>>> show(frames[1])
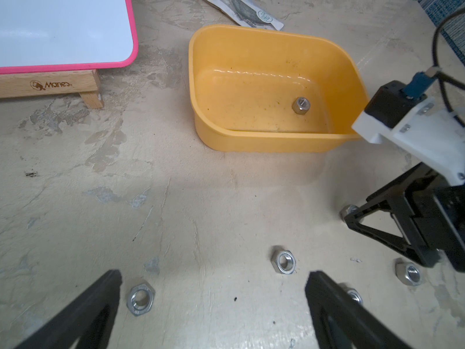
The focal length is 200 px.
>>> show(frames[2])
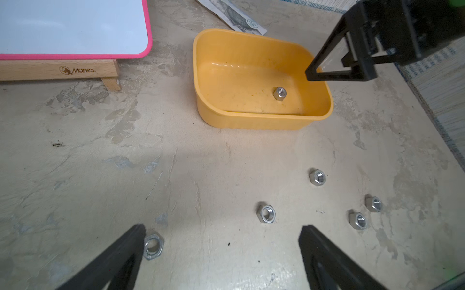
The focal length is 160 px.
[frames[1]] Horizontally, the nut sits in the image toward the right.
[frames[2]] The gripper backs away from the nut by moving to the left.
